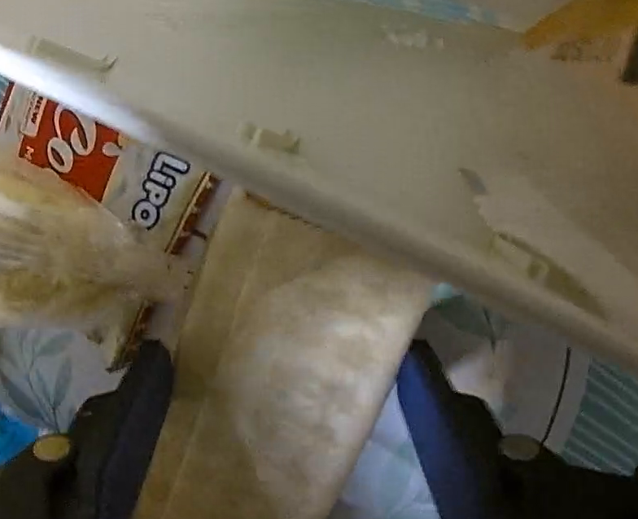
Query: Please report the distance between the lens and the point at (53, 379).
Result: 0.150 meters
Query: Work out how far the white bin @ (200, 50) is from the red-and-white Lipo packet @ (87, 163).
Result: 0.048 meters
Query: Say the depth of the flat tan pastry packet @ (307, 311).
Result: 0.122 meters
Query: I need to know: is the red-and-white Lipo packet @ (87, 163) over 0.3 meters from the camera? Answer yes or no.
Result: no
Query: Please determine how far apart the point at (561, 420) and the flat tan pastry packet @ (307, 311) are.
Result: 0.086 meters
